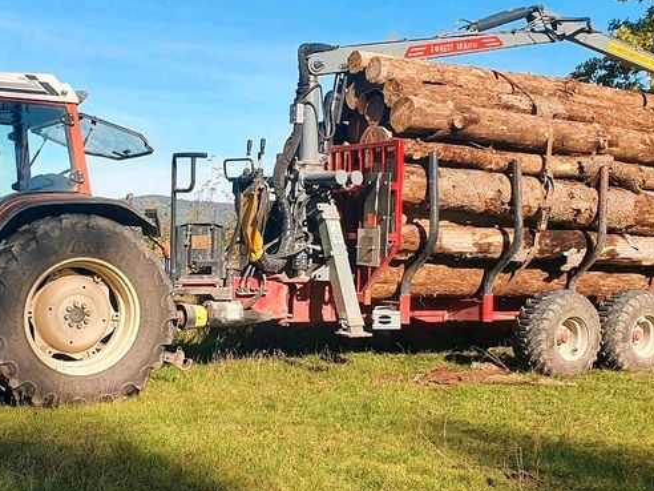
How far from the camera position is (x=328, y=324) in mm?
10776

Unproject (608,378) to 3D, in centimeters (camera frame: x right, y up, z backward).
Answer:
(291, -139, -943)

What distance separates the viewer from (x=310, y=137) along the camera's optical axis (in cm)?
983

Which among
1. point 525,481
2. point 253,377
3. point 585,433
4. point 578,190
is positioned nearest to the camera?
point 525,481

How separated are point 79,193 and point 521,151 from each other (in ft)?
16.5

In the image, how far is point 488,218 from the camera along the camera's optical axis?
9.85m

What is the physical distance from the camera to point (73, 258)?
7.10 meters

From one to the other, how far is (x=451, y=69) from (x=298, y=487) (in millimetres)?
6120

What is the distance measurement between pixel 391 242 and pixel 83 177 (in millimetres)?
3118

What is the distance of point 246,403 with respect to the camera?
7.29 metres

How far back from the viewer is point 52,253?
23.0 ft

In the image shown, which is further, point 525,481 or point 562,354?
point 562,354

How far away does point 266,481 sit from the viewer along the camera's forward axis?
5.06 metres

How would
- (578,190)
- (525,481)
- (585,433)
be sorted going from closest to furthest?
(525,481)
(585,433)
(578,190)

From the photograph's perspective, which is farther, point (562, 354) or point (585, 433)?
point (562, 354)

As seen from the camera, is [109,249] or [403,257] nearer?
[109,249]

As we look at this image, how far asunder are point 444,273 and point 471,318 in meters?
0.68

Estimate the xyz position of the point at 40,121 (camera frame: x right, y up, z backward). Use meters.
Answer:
(-2.42, 1.04, -7.54)

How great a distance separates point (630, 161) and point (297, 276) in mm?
4450

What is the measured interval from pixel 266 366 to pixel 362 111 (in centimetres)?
294

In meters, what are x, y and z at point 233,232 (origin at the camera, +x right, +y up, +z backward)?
(-1.02, 0.14, -9.70)

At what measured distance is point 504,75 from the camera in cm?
1061

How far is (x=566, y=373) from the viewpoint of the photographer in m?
9.63
